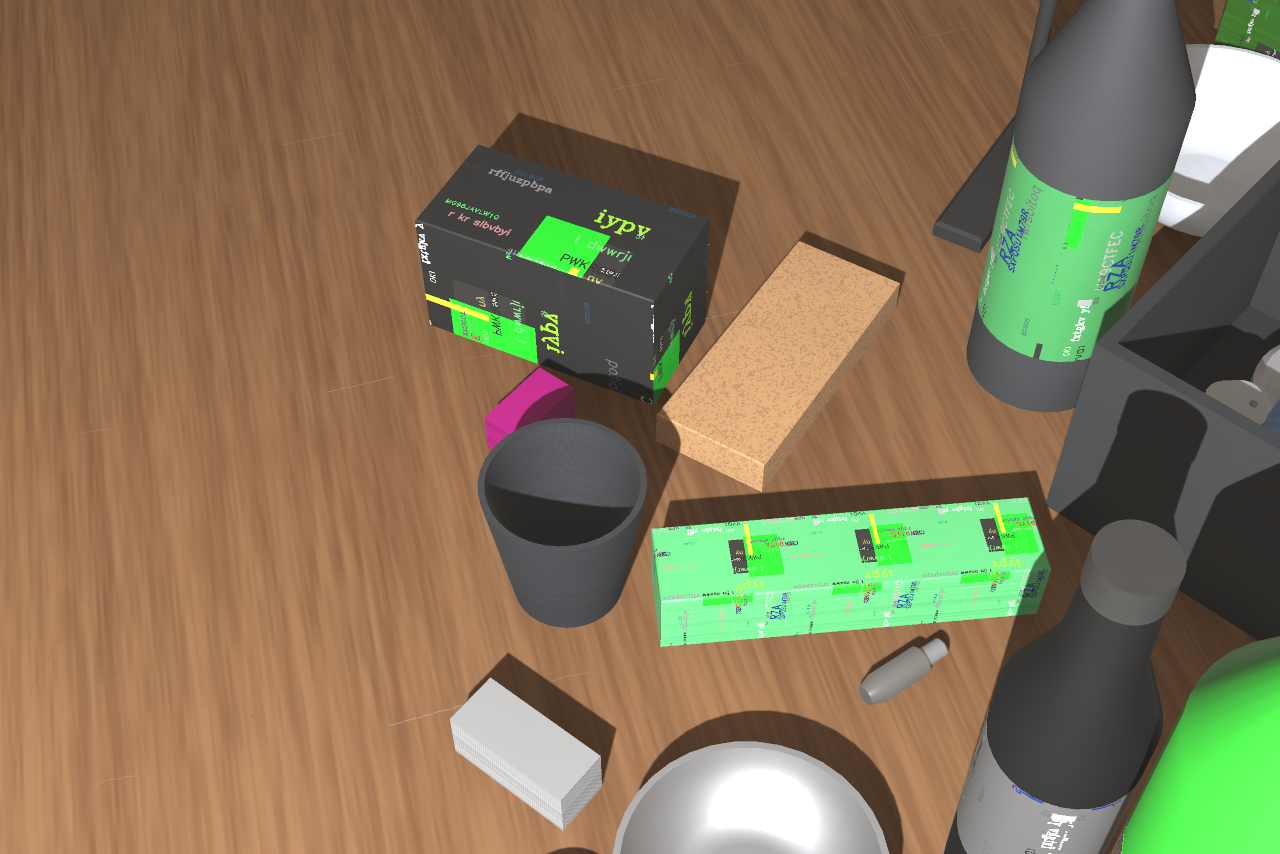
I'd like the distance from the camera to the box at 564,272. ~82cm
If I'm looking through this camera, how far away is the cup at 564,507? ~79cm
Say how far pixel 598,600 is from the cup at 564,507. ~6cm
In this picture, how far from the camera is pixel 321,76? ~105cm
